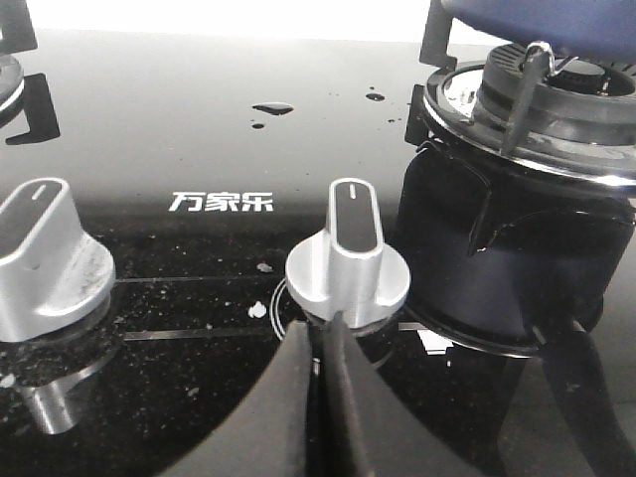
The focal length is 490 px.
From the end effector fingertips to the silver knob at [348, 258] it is 1.3 in.
